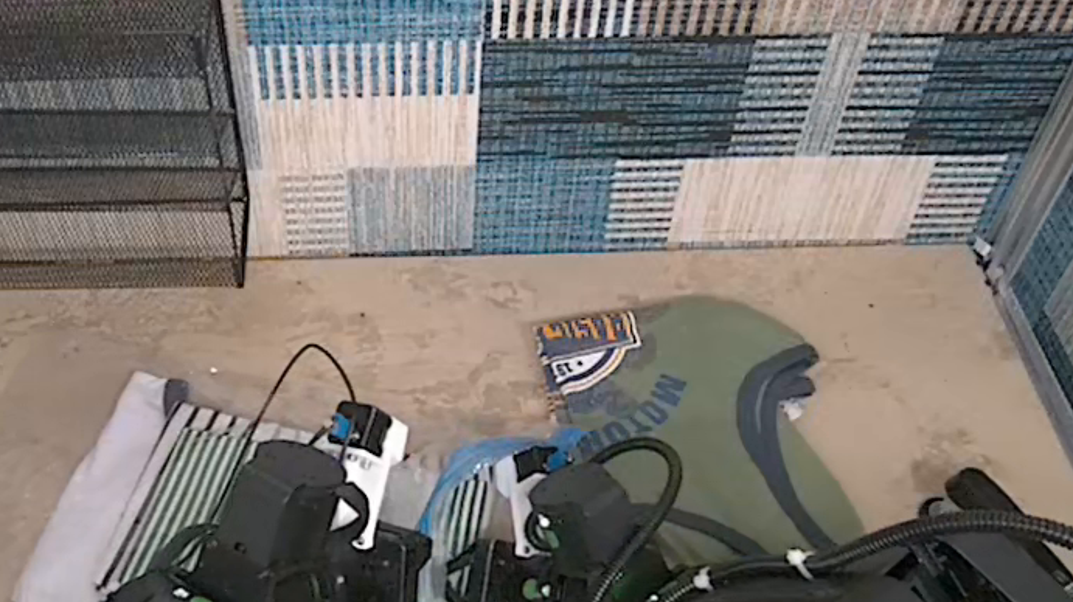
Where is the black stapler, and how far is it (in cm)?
(969, 497), 98.4 cm
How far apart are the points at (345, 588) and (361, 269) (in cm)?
55.5
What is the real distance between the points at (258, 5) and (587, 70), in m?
0.31
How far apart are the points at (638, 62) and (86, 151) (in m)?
0.54
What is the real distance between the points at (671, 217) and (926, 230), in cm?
27.7
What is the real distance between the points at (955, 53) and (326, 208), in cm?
61.5
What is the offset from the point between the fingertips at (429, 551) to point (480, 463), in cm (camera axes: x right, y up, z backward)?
4.0, 6.3, -2.9
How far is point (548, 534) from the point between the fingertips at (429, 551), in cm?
10.3
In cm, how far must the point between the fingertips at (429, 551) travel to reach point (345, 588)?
13.2
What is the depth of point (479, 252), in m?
1.26
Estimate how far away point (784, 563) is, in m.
0.63
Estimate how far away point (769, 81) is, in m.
1.12
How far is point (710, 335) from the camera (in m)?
1.12
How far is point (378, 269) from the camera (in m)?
1.24
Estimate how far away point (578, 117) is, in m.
1.14
